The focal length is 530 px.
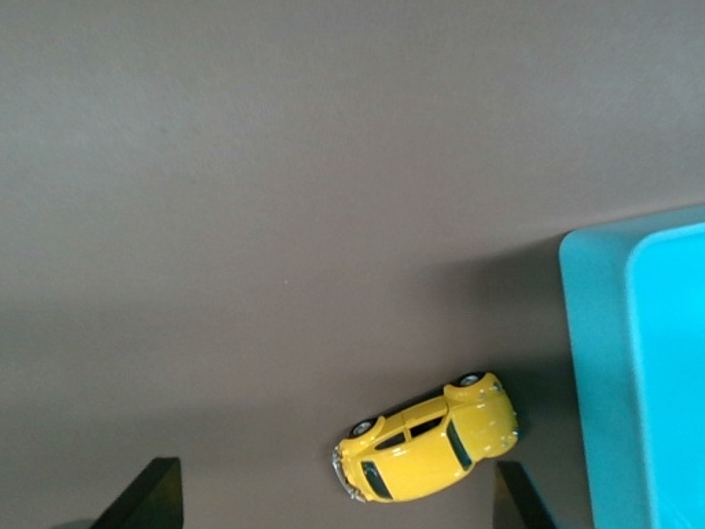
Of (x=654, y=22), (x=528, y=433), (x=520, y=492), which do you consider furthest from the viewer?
(x=528, y=433)

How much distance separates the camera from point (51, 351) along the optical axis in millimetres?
312

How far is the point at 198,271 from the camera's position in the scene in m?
0.304

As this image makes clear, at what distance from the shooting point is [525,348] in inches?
12.18

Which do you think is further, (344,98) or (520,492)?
(344,98)

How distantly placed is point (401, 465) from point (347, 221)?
0.137 meters

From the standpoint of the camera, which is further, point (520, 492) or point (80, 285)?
point (80, 285)

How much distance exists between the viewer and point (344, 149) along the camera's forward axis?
293 millimetres

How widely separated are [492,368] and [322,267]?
0.118m

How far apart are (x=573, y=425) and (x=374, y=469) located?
12.7 centimetres

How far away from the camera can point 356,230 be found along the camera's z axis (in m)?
0.300

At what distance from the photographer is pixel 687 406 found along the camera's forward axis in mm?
312

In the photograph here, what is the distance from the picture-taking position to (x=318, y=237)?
0.986 ft

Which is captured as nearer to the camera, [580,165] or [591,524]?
[580,165]

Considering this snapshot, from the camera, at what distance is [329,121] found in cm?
29.1

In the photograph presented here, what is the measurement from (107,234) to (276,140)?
0.108 meters

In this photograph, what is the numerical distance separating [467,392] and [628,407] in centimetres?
8.9

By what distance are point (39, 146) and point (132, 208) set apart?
5.8cm

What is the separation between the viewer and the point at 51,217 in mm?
301

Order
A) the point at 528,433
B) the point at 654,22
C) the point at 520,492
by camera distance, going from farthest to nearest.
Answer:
the point at 528,433 > the point at 654,22 > the point at 520,492

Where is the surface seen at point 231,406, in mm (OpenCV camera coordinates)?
(-71, 84, 316)

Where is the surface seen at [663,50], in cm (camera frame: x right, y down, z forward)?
(17.0, -11.7, 28.3)

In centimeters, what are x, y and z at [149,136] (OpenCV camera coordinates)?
(-11.0, -6.9, 29.4)
